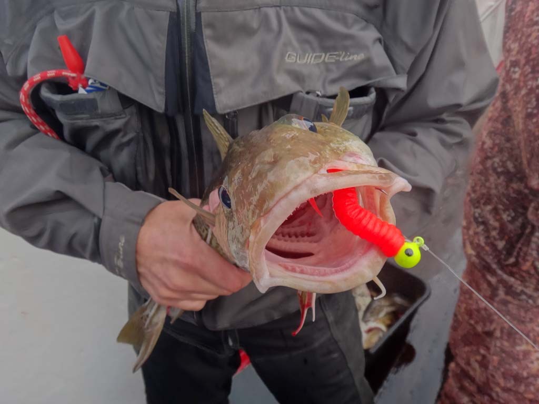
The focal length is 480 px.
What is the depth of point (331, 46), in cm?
67.1
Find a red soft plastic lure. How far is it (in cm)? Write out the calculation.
Position in the image: (365, 221)
Edge pixels: (328, 172), (398, 250)
Span in the image = √((398 − 328)² + (250 − 172)²) = 105 px
Actual span ≈ 8.3 cm
Distance from the camera = focal length × actual span / span in the image = 480 × 8.3 / 105 = 37.9 cm
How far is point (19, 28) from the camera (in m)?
0.62
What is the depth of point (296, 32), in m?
0.66
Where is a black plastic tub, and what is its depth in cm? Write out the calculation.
Position in the image: (400, 326)
Edge pixels: (375, 390), (411, 269)
Span in the image = √((411 − 375)² + (390 − 269)²) = 126 px
Actual span ≈ 29.4 cm
Distance from the camera = focal length × actual span / span in the image = 480 × 29.4 / 126 = 112.0 cm
